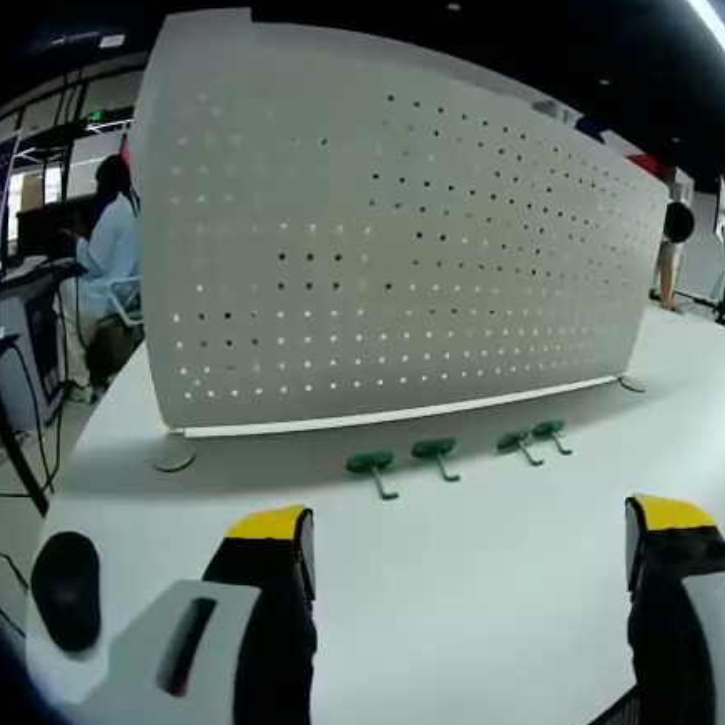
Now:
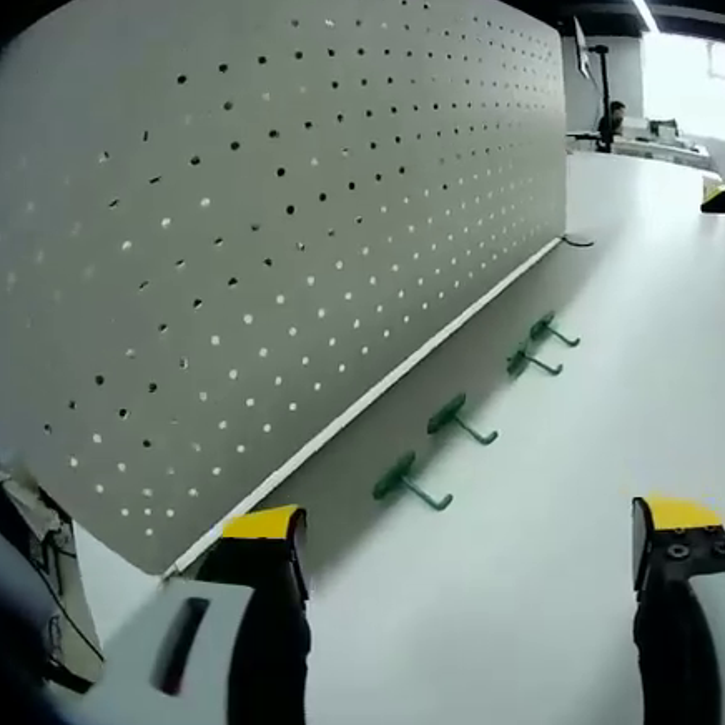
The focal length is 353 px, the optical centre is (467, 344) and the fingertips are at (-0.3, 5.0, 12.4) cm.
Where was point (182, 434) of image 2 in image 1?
[253, 353]
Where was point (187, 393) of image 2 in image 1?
[272, 331]
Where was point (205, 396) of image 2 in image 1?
[282, 341]
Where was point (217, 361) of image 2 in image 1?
[301, 325]
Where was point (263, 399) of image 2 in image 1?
[316, 368]
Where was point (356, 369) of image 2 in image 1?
[389, 390]
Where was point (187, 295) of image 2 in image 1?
[305, 277]
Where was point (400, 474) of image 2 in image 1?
[373, 463]
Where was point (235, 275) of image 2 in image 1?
[339, 282]
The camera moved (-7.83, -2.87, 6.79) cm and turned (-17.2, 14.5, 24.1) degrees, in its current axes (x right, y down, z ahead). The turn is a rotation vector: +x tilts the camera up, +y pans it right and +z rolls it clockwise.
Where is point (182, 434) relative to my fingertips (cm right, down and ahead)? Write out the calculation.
Match in image 1: (253, 353)
Lens distortion: too large to triangulate
Estimated depth ≈ 16.2 cm
Right of the camera ≈ -17.9 cm
Down from the camera ≈ 5.7 cm
From the fingertips = (right, down, depth) - fingertips = (-17.9, 5.7, 16.2) - (-0.3, 5.0, 12.4) = (-17.6, 0.7, 3.8) cm
Between the fingers? no
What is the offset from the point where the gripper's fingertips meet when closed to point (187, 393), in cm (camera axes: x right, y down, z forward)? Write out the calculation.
Match in image 1: (272, 331)
Lens distortion: too large to triangulate
Estimated depth ≈ 16.2 cm
Right of the camera ≈ -17.0 cm
Down from the camera ≈ 3.0 cm
From the fingertips = (right, down, depth) - fingertips = (-17.0, 3.0, 16.2) - (-0.3, 5.0, 12.4) = (-16.7, -2.0, 3.8) cm
Between the fingers? no
